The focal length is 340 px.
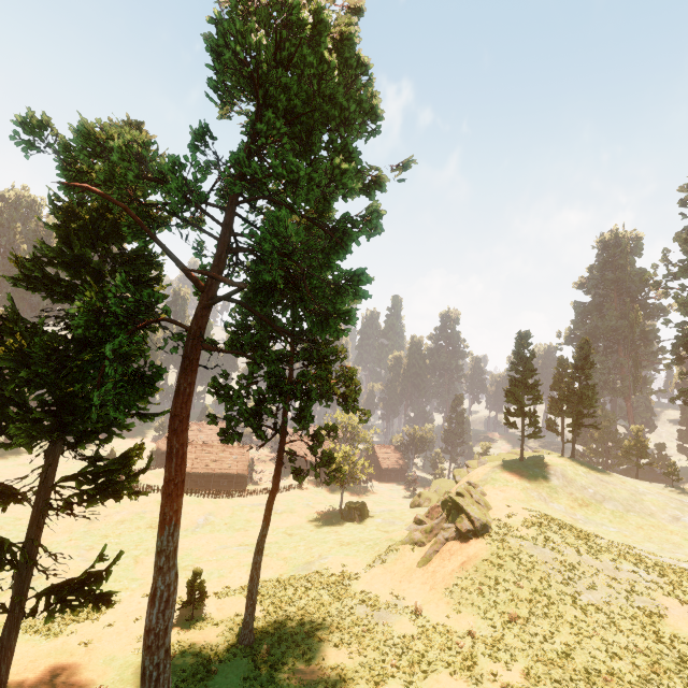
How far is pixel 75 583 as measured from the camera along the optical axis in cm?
1794

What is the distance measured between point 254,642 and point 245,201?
28.0 m

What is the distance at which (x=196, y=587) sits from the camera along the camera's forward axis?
25.8 metres

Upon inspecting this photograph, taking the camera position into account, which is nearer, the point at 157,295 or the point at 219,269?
the point at 219,269

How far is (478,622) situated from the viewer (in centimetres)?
2230

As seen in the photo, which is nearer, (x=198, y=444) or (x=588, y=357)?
(x=588, y=357)

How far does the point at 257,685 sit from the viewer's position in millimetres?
19156

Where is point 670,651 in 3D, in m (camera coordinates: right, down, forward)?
(17.75, 16.76, 18.72)

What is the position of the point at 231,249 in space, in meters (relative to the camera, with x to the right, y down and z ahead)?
(-5.60, -4.69, 17.16)

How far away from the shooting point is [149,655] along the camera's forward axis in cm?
1219

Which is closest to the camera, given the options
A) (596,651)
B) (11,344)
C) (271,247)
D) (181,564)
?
(271,247)

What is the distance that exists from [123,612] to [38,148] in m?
32.0

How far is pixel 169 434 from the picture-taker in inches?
555

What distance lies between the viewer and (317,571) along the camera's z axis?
32.9 m

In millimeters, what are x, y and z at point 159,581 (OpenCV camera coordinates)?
(-6825, 8775, 12734)

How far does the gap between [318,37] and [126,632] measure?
37463 mm

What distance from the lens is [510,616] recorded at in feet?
72.2

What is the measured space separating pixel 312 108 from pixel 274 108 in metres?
2.66

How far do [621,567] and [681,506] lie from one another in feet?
61.3

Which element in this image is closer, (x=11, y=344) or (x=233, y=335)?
(x=11, y=344)

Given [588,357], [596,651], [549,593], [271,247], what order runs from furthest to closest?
[588,357], [549,593], [596,651], [271,247]

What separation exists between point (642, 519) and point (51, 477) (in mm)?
48526

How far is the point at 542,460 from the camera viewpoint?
42.7 metres
